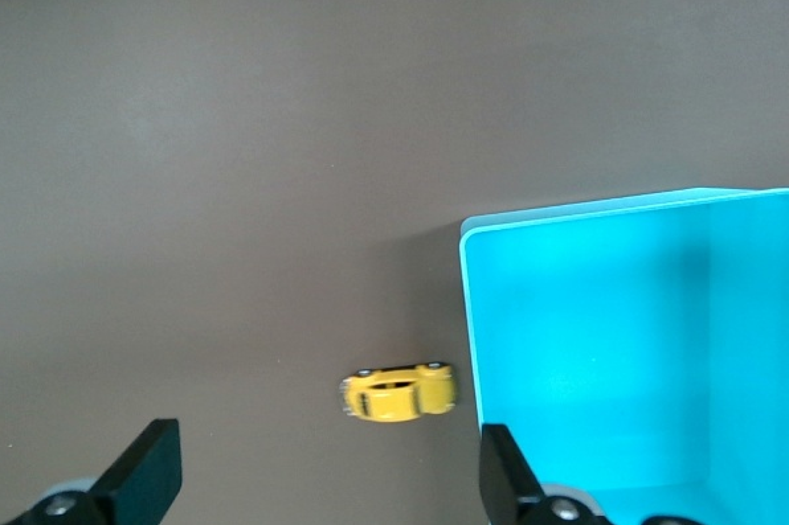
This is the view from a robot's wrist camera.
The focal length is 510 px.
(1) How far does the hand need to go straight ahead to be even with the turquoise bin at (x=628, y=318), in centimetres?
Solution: ~31.5cm
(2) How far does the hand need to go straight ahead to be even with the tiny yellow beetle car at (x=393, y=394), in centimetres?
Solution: ~30.6cm
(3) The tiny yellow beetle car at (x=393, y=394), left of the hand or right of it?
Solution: Right
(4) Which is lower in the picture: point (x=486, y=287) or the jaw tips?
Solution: The jaw tips
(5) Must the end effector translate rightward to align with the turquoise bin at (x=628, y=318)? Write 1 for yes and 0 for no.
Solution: 1
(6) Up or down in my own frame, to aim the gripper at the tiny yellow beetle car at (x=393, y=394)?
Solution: Down
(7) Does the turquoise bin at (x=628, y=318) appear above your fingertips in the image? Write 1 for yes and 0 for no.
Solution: 1
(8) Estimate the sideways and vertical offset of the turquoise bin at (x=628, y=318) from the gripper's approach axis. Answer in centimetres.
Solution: 26.0cm to the right and 4.4cm down
